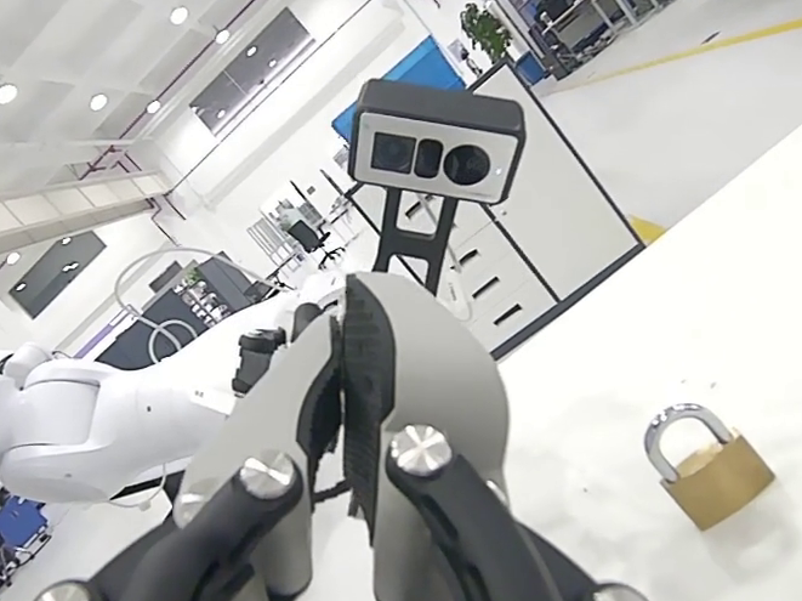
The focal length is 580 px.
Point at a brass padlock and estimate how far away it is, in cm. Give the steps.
Location: (724, 476)
Opposite edges: (666, 490), (735, 432)
Span in the image = sqrt((735 - 666)^2 + (490 - 432)^2) = 90 px
Physical span: about 4.2 cm
Distance = focal length * physical span / span in the image = 580 * 4.2 / 90 = 27.1 cm
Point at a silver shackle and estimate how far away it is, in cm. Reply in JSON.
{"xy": [665, 418], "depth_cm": 28.4}
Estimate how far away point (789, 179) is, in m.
0.458
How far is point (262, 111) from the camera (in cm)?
599.0
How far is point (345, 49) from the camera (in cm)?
591.8
